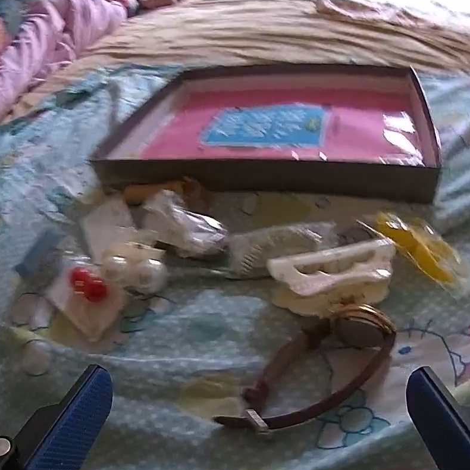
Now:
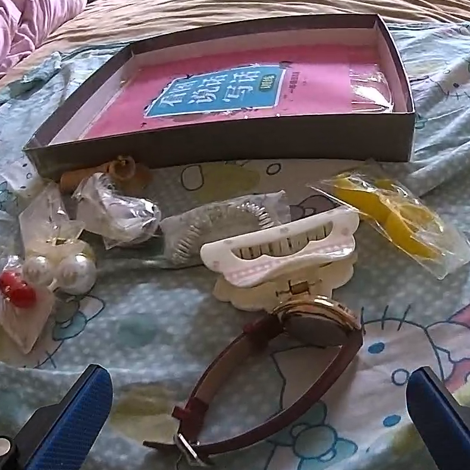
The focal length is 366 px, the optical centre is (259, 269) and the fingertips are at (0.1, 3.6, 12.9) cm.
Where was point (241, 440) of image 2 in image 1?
[300, 415]
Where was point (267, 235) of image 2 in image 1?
[322, 256]
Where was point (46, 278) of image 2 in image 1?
[123, 277]
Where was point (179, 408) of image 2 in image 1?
[250, 389]
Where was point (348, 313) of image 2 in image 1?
[387, 319]
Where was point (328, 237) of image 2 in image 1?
[369, 262]
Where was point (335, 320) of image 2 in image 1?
[377, 324]
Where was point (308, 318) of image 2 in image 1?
[355, 322]
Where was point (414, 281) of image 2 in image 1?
[434, 302]
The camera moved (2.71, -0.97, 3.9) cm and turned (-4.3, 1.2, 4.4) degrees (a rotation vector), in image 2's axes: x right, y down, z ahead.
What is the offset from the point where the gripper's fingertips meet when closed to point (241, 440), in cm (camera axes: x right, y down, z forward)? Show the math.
Match in image 1: (300, 415)
Lens distortion: too large to triangulate
Estimated depth ≈ 12.6 cm
Right of the camera ≈ -0.7 cm
Down from the camera ≈ 6.4 cm
From the fingertips = (right, down, depth) - fingertips = (-0.7, 6.4, 12.6) - (0.1, 3.6, 12.9) = (-0.8, 2.8, -0.3) cm
Would closing now pinch that exact spot? no
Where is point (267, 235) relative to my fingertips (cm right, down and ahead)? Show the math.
Match in image 1: (322, 256)
Lens distortion: small
With the camera's turn undone = (322, 256) rotated by (4.3, -1.2, -4.4) degrees = (312, 224)
Shift in x = 312 - 267 = 45 px
Pixels from centre = 312 - 259 = 53 px
Depth = (focal length · move right - pixels from centre · move ahead) / shift = (366 · 2.71 - 53 · 3.9) / 45 = (991.86 - 206.7) / 45 = 785.16 / 45 = 17.4 cm
Right of the camera = (x - centre x) · depth / focal length = (267 - 259) · 17.4 / 366 = 0.4 cm
Down from the camera = (y - centre y) · depth / focal length = (235 - 269) · 17.4 / 366 = -1.6 cm
From the fingertips = (right, down, depth) - fingertips = (0.4, -1.6, 17.4) - (0.1, 3.6, 12.9) = (0.3, -5.2, 4.5) cm
Would closing now pinch that exact spot? no
